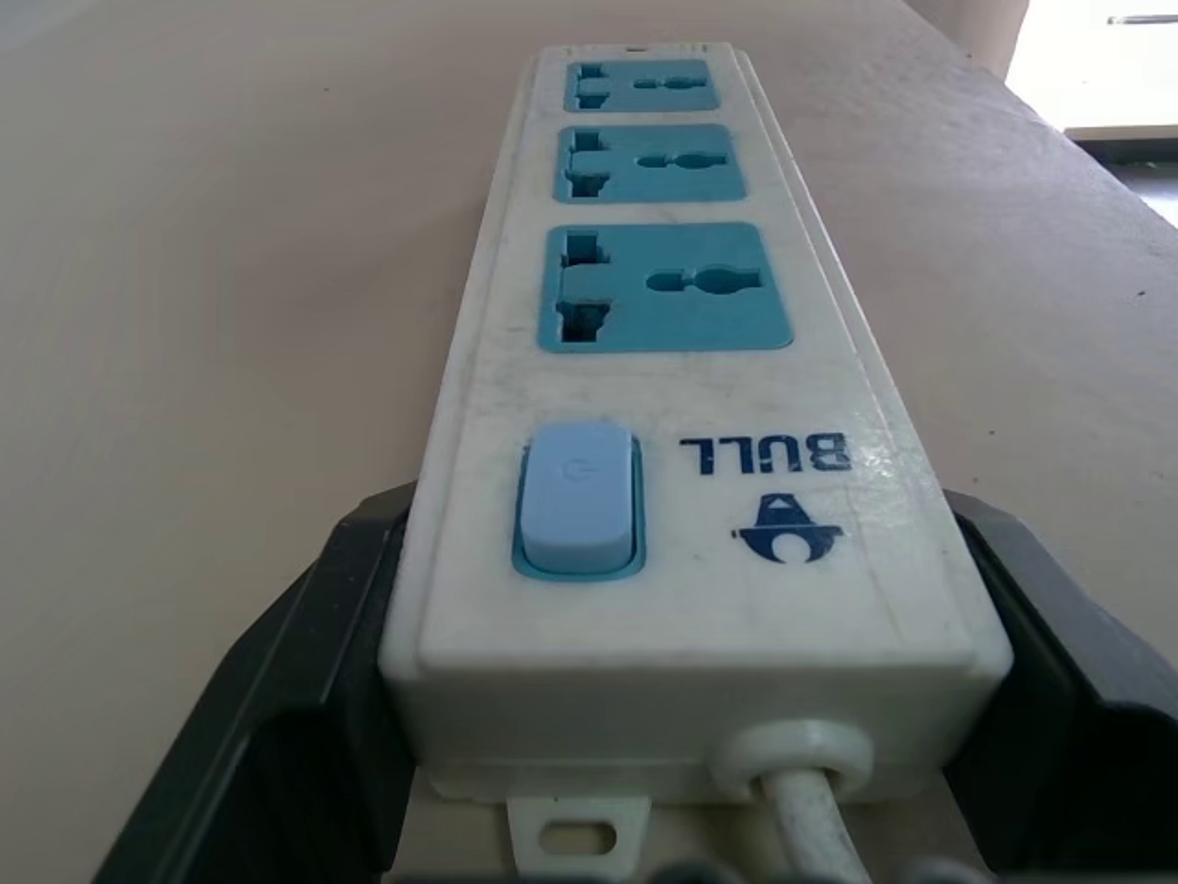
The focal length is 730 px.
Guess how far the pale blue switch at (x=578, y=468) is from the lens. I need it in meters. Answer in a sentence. Looking through the camera, the pale blue switch at (x=578, y=468) is about 0.074 meters away.
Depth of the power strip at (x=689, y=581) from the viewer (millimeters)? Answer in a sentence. In this image, the depth of the power strip at (x=689, y=581) is roughly 68 millimeters.
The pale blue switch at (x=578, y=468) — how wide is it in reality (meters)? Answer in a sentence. The pale blue switch at (x=578, y=468) is approximately 0.011 meters in width.
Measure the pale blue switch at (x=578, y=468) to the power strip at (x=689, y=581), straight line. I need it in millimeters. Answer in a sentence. The 3D distance between the pale blue switch at (x=578, y=468) and the power strip at (x=689, y=581) comes to 16 millimeters.
